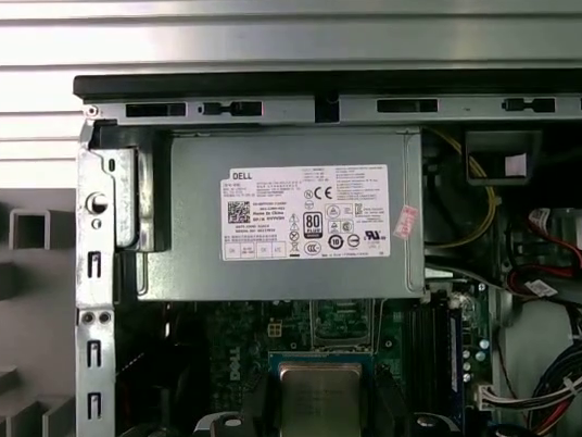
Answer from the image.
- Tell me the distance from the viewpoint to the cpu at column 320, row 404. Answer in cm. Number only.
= 14.9
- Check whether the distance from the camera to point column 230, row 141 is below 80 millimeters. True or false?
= False
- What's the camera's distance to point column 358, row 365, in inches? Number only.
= 5.9
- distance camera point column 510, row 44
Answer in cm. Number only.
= 35.9
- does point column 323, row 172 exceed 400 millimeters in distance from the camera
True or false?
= False
